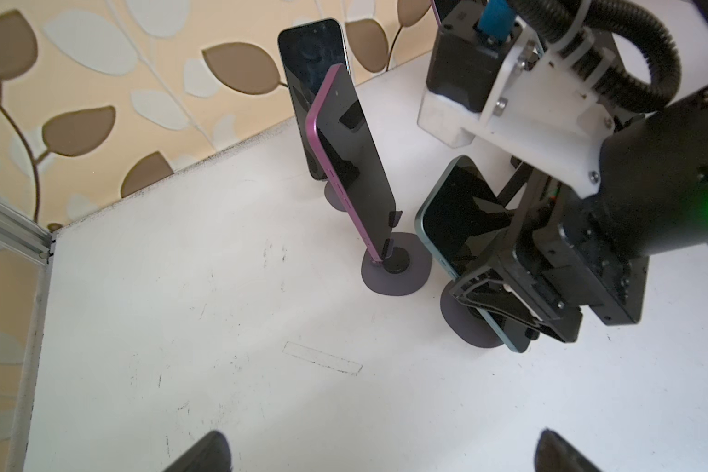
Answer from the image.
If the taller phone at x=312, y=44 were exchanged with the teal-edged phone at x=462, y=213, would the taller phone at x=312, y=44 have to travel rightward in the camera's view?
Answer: yes
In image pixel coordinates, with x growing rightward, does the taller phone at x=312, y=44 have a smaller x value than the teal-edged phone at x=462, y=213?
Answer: yes
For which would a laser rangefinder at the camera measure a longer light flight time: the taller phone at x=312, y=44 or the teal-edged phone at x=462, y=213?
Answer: the taller phone
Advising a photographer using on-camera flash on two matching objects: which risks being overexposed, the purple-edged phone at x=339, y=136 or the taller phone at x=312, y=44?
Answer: the purple-edged phone
